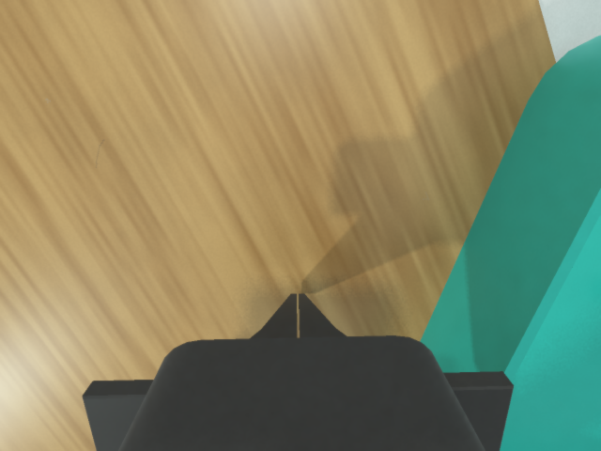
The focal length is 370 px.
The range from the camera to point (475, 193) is 14.6 cm.
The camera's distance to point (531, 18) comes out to 13.1 cm.
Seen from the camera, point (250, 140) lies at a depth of 13.9 cm.
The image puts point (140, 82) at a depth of 13.4 cm.
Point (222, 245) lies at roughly 15.0 cm from the camera.
